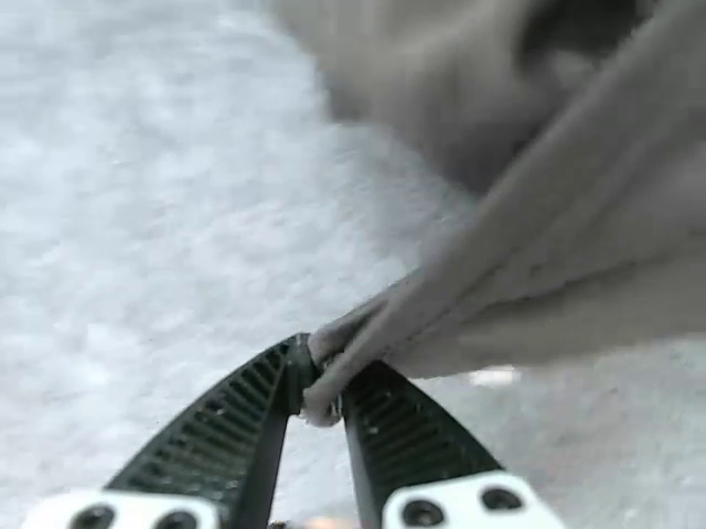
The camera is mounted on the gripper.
- depth order point (228, 479) vs point (82, 391) - farther: Point (82, 391).
- distance point (314, 177) to point (82, 391): 130 mm.
- estimated depth of point (72, 141): 133 mm.
- camera range to point (314, 177): 139 mm.
- point (19, 62) or point (32, 278) in front: Point (19, 62).
- camera depth of point (320, 370): 119 mm.
- dist point (228, 479) to point (32, 278): 118 mm.
